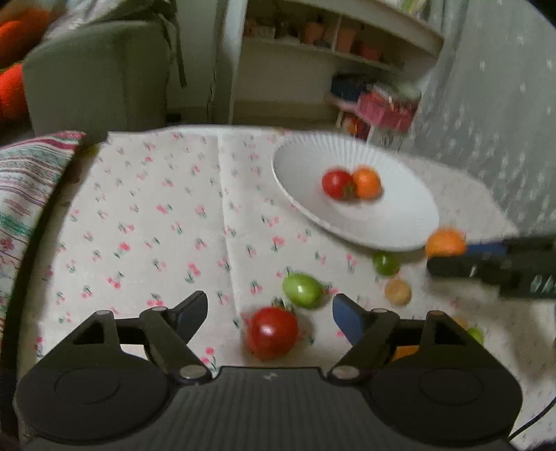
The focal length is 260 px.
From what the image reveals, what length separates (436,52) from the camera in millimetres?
774

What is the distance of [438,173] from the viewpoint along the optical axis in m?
0.442

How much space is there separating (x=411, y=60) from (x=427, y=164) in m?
1.017

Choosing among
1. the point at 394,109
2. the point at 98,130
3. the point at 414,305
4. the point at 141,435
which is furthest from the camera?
the point at 394,109

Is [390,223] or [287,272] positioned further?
[390,223]

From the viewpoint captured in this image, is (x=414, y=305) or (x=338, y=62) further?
(x=338, y=62)

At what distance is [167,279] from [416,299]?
23.9cm

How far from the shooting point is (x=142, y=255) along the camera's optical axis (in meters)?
0.217

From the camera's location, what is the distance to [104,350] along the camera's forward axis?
6.0 cm

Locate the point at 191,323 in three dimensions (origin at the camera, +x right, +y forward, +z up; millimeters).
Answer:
(-39, 118, -43)

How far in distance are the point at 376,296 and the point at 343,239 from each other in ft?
0.237

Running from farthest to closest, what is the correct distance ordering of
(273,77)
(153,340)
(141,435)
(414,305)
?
(273,77) → (414,305) → (153,340) → (141,435)

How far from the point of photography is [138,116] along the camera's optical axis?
0.371 meters

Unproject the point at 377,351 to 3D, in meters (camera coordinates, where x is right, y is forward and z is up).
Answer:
(0.033, 0.068, -0.035)

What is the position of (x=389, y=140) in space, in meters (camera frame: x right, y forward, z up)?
(0.621, 1.176, 0.504)

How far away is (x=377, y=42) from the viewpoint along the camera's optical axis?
1014 mm

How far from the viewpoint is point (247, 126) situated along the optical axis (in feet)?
3.808

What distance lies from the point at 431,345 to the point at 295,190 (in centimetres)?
21.8

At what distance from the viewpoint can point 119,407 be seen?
4.1cm

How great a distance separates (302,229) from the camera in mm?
270

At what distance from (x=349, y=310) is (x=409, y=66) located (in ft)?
4.829

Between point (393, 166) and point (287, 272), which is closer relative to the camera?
point (287, 272)

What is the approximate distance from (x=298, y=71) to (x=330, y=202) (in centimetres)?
118.3
